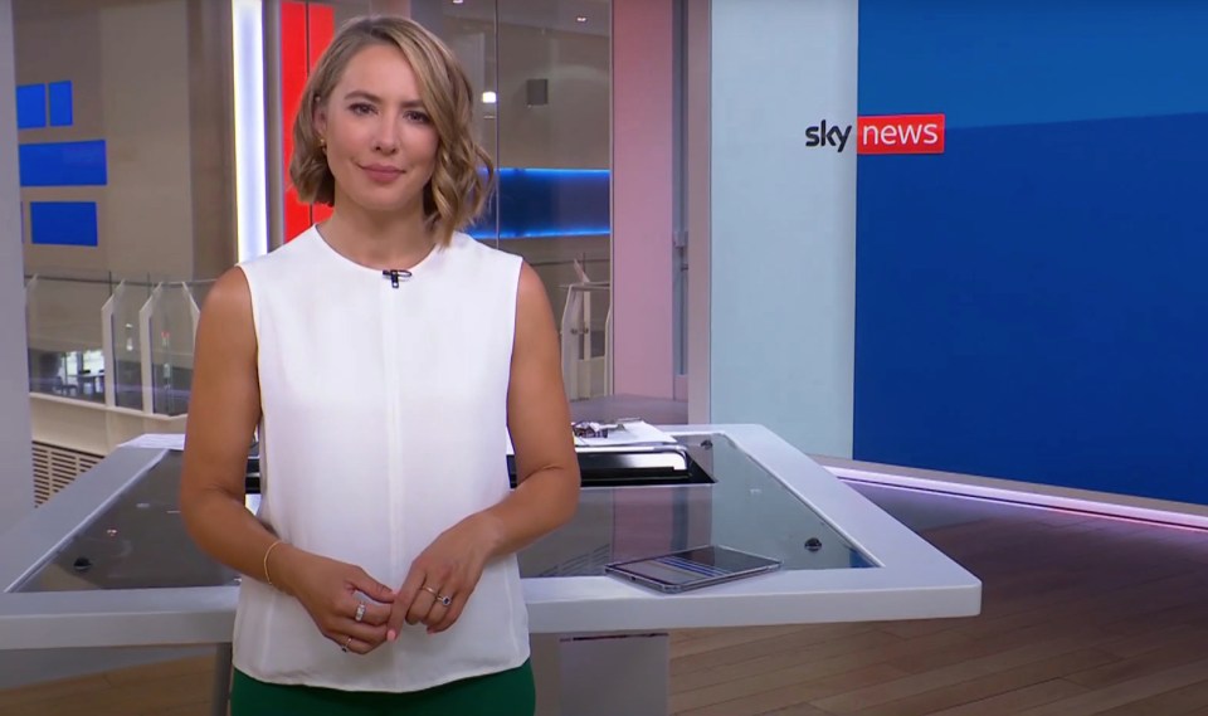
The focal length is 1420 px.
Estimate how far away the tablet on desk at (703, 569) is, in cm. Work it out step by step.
Opposite edges: (605, 570), (780, 562)
True span: about 20.9 cm
Apparent span = sqrt((780 - 605)^2 + (570 - 562)^2) = 175 px
Distance from the camera = focal length * true span / apparent span = 1420 * 20.9 / 175 = 169.6 cm
